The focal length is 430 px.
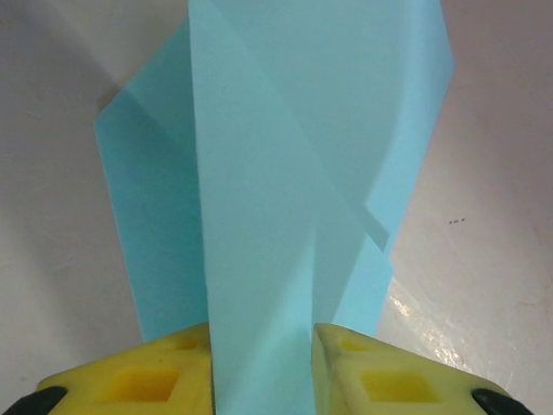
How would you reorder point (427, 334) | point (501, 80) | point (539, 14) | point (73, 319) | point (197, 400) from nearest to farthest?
point (197, 400)
point (73, 319)
point (427, 334)
point (501, 80)
point (539, 14)

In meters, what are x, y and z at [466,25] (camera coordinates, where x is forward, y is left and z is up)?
(0.187, -0.084, 0.081)

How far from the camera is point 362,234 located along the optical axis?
0.128 meters

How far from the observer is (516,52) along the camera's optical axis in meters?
0.189

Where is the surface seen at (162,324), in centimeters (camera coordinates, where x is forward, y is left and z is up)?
(11.2, 3.0, -3.1)

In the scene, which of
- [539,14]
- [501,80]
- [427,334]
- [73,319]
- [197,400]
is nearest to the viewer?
[197,400]

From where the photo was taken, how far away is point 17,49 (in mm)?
127

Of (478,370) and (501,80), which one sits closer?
(478,370)

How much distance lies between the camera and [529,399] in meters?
0.133

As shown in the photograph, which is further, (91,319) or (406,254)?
(406,254)

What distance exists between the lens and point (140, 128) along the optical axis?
0.129 meters

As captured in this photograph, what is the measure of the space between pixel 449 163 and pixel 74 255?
0.128 meters

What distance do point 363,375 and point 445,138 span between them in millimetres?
114

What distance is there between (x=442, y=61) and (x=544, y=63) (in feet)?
0.197

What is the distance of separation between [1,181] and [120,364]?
0.072 metres

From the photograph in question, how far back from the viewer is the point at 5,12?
0.130 metres

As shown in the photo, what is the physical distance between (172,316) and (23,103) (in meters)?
0.077

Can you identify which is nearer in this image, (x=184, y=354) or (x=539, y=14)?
(x=184, y=354)

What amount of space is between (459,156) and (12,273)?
14.9 cm

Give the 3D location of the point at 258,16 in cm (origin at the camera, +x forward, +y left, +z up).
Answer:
(8.9, 0.4, 4.1)

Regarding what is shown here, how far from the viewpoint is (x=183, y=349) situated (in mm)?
79

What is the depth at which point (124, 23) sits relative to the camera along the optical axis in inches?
5.52

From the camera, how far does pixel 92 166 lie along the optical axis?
12.1cm
